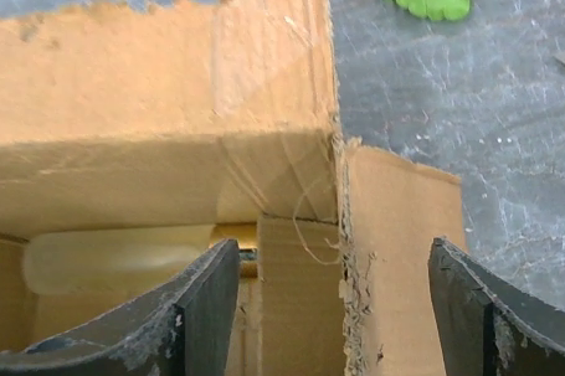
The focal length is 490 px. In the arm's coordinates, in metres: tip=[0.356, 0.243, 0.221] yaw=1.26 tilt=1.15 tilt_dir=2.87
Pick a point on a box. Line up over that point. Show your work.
Box: pixel (98, 116)
Going straight down, the gripper lands at: (363, 295)
Offset right in the image ≈ -0.104 m
Offset up in the image ≈ 0.068 m
Image right, in the arm's axes = (cos(yaw), sin(yaw)) = (cos(1.26), sin(1.26)) = (0.306, 0.952)
Image up, in the arm's axes = (-sin(yaw), cos(yaw)) = (-0.952, 0.306)
Move = offset right · image right + offset up · image up = -0.104 · (0.306, 0.952) + 0.068 · (-0.952, 0.306) = (-0.097, -0.078) m
Goal = tip + move = (0.356, 0.243) + (-0.097, -0.078) = (0.259, 0.165) m
Length of the move = √((-0.097)² + (-0.078)²) = 0.124 m
Lined up already (within 0.02 m)? 0.124 ≥ 0.02, so no
